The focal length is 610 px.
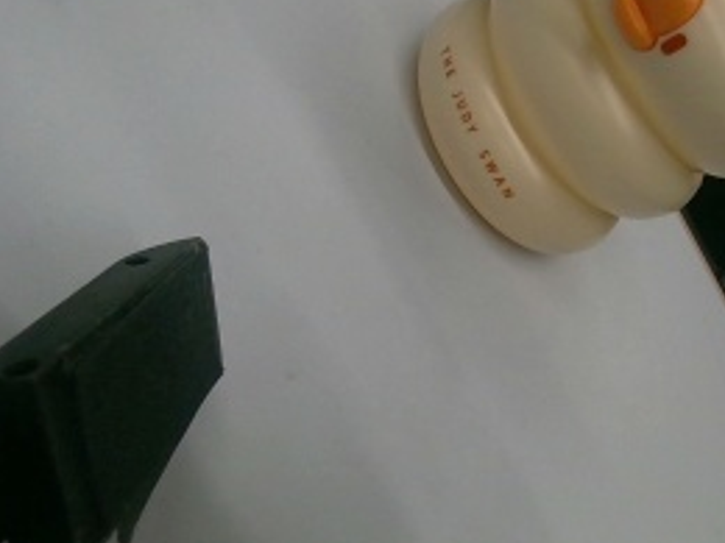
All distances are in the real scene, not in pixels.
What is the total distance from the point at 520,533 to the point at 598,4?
0.477 ft

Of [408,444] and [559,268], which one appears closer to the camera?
[408,444]

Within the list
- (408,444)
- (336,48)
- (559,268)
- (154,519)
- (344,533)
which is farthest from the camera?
(559,268)

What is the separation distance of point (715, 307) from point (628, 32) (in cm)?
28.3

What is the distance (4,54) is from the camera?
119 mm

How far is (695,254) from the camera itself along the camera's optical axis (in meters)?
0.371

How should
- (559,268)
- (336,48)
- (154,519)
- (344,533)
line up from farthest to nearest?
(559,268), (336,48), (344,533), (154,519)

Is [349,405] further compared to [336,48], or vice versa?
[336,48]

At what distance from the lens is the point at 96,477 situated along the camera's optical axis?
0.222 ft

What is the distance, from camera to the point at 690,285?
34.3 cm

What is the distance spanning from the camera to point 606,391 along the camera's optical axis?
0.739 feet

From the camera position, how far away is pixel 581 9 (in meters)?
0.156

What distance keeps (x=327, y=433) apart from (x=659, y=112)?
0.119m

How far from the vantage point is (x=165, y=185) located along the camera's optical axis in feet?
0.430

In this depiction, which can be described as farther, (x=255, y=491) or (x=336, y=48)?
(x=336, y=48)

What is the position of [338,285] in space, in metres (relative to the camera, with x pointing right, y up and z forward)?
(-0.005, -0.003, 0.153)

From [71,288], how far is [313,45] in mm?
104

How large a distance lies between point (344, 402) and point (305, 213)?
1.87 inches

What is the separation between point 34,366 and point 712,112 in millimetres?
158

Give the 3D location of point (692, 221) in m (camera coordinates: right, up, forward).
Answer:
(0.896, 0.135, 1.537)

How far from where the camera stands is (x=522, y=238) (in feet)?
0.652

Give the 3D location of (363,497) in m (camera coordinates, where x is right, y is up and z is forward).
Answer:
(0.001, -0.050, 0.136)

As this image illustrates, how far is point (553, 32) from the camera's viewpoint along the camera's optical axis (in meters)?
0.160
